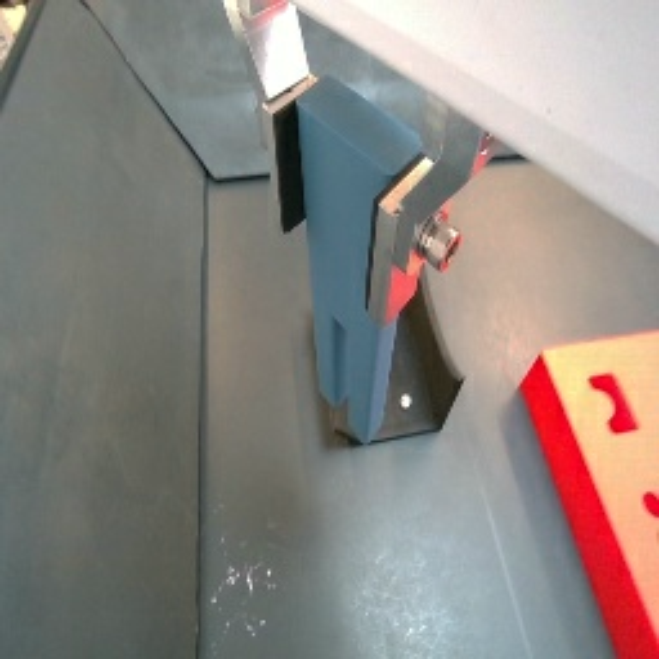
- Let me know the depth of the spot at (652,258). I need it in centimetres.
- From the viewpoint of this photo, the spot at (652,258) is 47.8 centimetres away.
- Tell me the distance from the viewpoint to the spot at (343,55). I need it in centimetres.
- The range from the camera to the spot at (343,55) is 52.2 centimetres.
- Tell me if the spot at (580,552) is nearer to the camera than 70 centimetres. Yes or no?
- Yes.
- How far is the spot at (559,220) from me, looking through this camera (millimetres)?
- The spot at (559,220) appears at a camera distance of 504 millimetres.
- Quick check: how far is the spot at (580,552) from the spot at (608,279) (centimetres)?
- The straight-line distance between the spot at (580,552) and the spot at (608,279) is 25.6 centimetres.
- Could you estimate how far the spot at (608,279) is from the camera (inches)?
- The distance between the lens and the spot at (608,279) is 18.3 inches.
